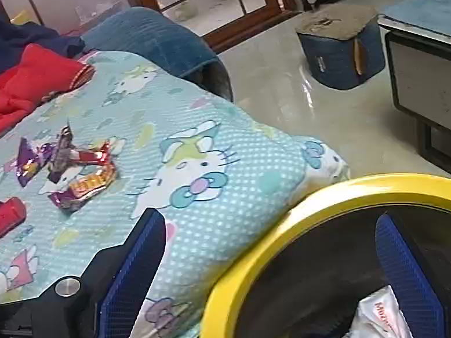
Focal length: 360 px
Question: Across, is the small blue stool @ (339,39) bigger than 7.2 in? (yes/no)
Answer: Yes.

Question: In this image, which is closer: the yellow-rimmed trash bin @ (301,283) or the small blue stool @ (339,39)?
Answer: The yellow-rimmed trash bin.

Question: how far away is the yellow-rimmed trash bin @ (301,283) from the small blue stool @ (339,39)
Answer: 104.0 cm.

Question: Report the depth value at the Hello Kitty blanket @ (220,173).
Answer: 30.2 cm.

